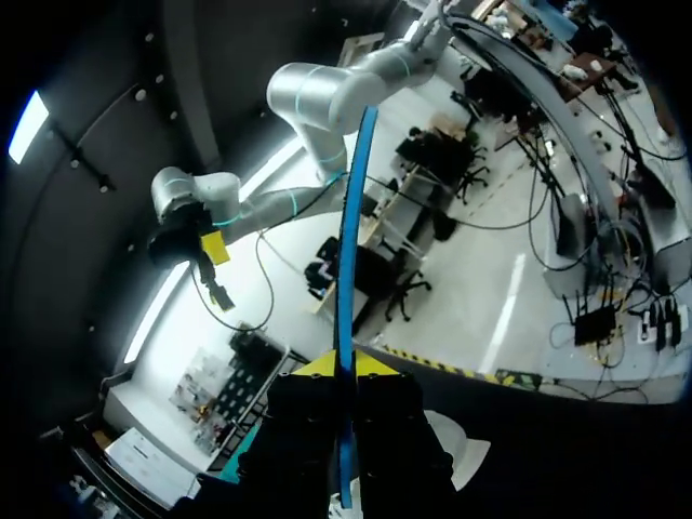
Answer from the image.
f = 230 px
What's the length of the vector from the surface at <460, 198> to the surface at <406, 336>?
about 7.0 feet
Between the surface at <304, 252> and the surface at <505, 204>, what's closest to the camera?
the surface at <505, 204>
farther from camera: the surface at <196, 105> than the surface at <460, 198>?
no
